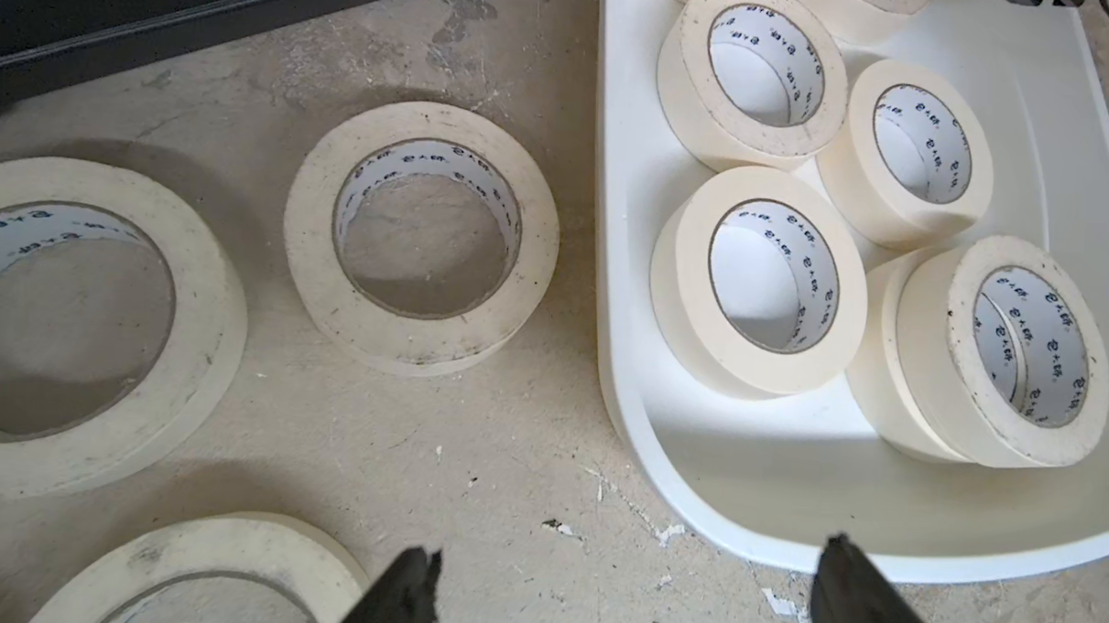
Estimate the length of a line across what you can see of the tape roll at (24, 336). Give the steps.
Physical size ≈ 11.2 cm
Edges: (9, 162), (39, 492)
Size in pixels = sqrt((39 - 9)^2 + (492 - 162)^2) = 331 px
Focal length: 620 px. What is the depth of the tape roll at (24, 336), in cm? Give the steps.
Depth = focal length * physical size / size in pixels = 620 * 11.2 / 331 = 21.0 cm
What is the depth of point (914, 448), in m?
0.349
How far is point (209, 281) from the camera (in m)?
0.237
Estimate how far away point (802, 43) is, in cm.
39.2
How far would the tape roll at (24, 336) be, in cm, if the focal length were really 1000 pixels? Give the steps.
Depth = focal length * physical size / size in pixels = 1000 * 11.2 / 331 = 33.8 cm
